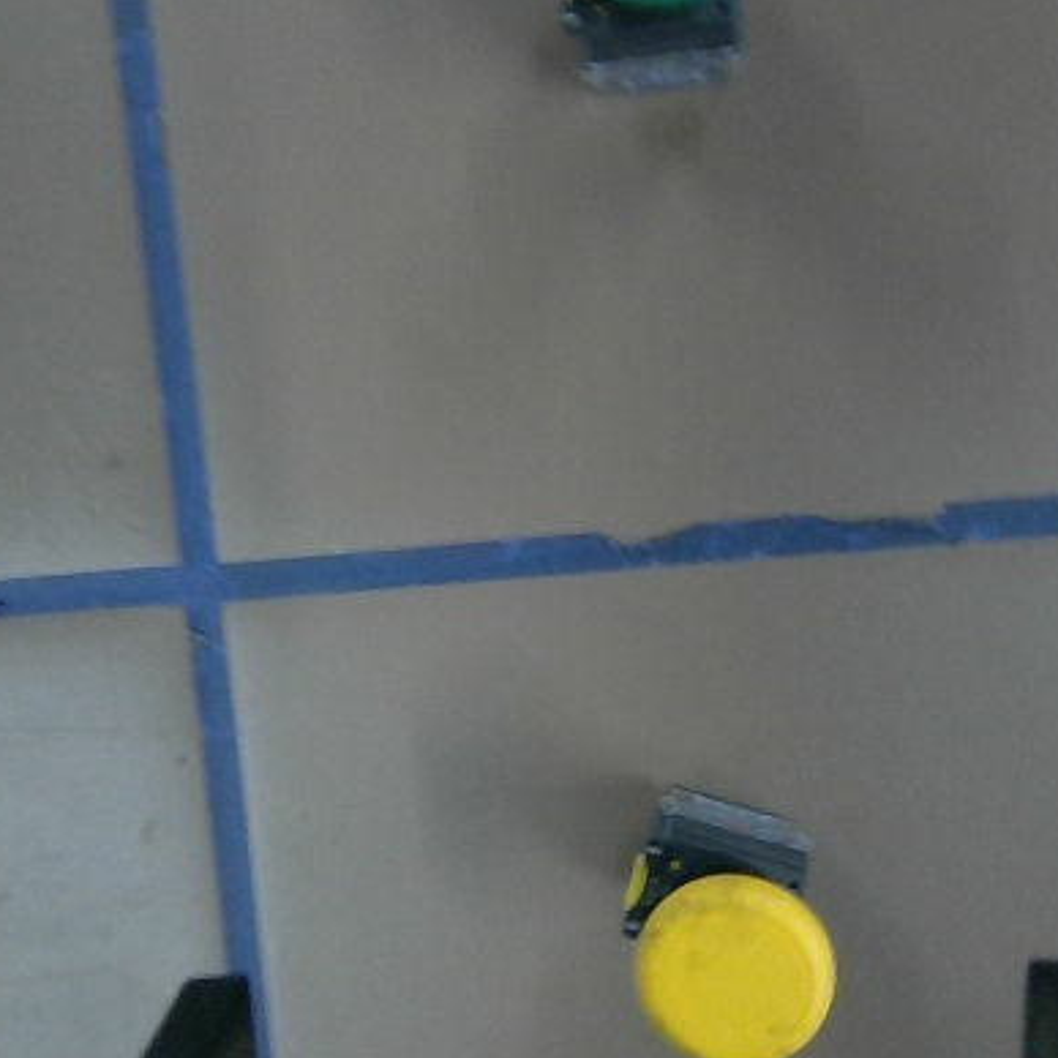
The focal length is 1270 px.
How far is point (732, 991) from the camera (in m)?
0.25
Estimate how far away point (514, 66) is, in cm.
30.6
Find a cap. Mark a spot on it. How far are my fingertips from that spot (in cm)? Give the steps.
Where the fingertips would meet: at (630, 996), depth ≈ 16.0 cm
Cap: at (734, 961), depth ≈ 24.8 cm
Forward = object depth − fingertip depth = 24.8 − 16.0 = 8.8 cm
Right of the fingertips ≈ 2.7 cm
Down from the fingertips ≈ 2.5 cm
Straight-line distance = √(forward² + right² + down²) = √(8.8² + 2.7² + 2.5²) = 9.5 cm
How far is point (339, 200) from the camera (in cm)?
31.3
